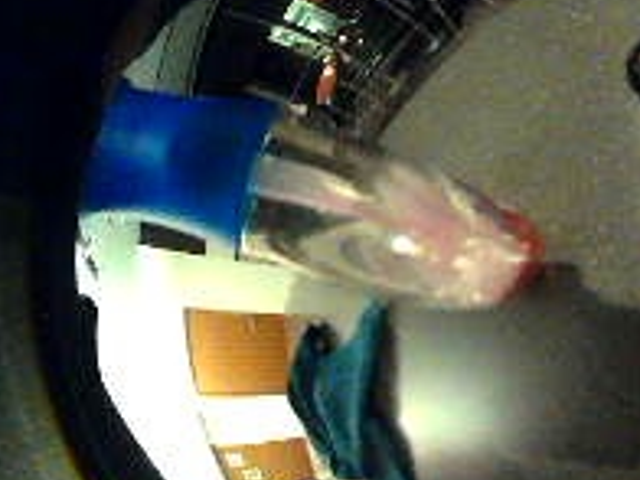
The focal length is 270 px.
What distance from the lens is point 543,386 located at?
0.321 feet

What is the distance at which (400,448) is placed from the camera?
25.3cm

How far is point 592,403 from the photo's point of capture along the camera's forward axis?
0.07m

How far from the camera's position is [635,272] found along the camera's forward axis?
0.181ft

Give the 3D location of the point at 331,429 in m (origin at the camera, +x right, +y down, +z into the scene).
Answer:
(-0.021, 0.279, 0.361)

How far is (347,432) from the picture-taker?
33.7cm

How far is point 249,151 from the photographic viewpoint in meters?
0.08

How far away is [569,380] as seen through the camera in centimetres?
8.2

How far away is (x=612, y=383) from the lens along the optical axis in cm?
5.7

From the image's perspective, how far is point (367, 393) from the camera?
0.946ft
